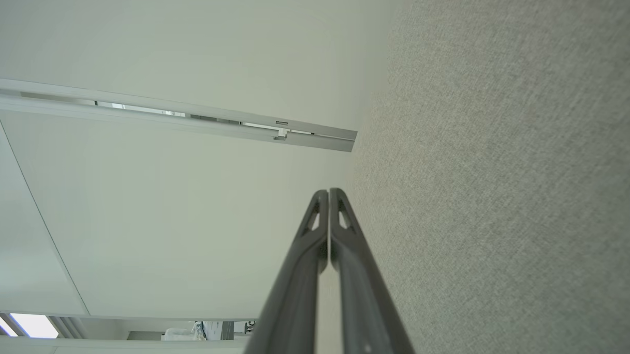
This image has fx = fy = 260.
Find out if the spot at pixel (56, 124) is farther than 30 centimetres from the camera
yes

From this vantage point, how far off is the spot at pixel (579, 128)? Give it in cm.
11.2

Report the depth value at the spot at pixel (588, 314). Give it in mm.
102

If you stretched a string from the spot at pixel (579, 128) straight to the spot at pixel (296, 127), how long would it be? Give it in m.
0.688

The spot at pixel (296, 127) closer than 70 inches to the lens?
yes

